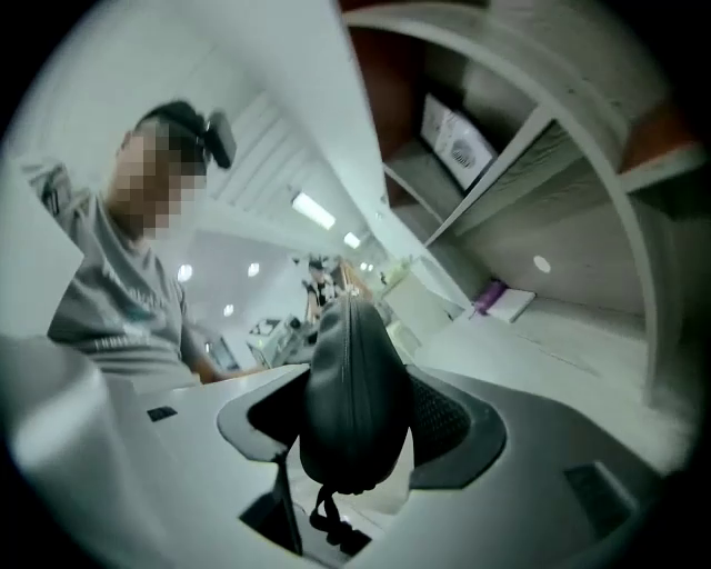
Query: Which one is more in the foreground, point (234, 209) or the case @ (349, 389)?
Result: The case @ (349, 389)
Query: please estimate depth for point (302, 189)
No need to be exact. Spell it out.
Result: Two hundred thirty-one centimetres
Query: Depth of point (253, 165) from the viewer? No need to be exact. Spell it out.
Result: One hundred forty-six centimetres
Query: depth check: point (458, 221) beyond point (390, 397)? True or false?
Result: True
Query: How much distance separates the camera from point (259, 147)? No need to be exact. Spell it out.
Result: One hundred thirty-three centimetres
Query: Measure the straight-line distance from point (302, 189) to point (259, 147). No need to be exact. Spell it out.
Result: One hundred centimetres
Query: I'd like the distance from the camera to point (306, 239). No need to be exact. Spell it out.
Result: Three hundred thirteen centimetres
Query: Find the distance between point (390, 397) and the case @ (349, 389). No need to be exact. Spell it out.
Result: Two centimetres
